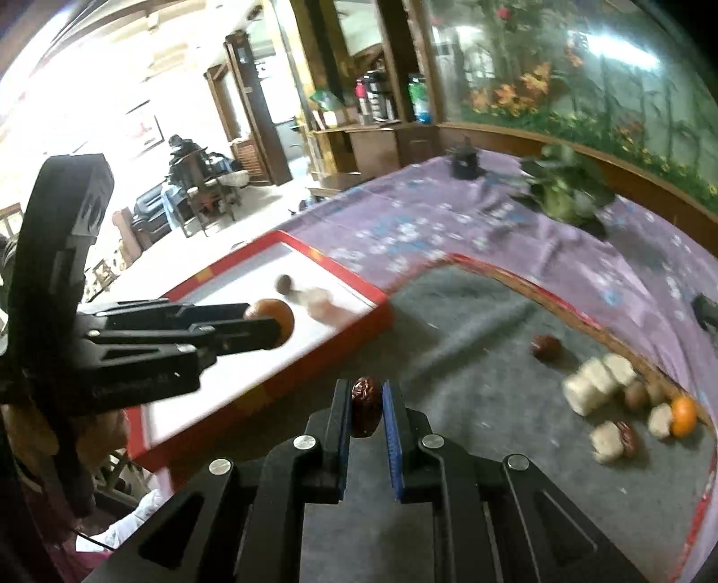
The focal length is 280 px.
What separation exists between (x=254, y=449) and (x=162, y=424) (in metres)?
0.111

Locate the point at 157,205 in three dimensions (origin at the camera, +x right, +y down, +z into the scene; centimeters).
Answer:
(-297.0, -163.7, 297.4)

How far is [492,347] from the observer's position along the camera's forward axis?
20.4 cm

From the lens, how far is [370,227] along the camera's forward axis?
39.0 centimetres

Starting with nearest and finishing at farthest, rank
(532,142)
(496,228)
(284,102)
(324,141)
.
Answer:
1. (496,228)
2. (532,142)
3. (324,141)
4. (284,102)

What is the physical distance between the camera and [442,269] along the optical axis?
10.96 inches

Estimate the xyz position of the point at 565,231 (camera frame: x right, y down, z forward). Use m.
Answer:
(0.275, -0.116, 0.285)

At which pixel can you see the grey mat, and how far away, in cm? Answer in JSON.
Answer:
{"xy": [471, 381], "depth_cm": 18.9}

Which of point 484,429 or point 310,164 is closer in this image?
point 484,429

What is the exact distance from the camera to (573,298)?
21.6 cm

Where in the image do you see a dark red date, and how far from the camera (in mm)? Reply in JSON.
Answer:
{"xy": [366, 405], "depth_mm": 113}

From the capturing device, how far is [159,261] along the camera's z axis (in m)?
2.608

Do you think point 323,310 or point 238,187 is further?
point 238,187

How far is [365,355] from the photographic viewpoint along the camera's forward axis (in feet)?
0.733

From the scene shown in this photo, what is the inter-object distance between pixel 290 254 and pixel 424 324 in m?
0.222

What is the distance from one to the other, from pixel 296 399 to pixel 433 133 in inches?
61.20

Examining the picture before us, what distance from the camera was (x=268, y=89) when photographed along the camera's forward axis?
8.818ft

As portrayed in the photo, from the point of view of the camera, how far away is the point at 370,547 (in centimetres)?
12.3

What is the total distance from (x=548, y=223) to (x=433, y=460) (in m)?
0.383
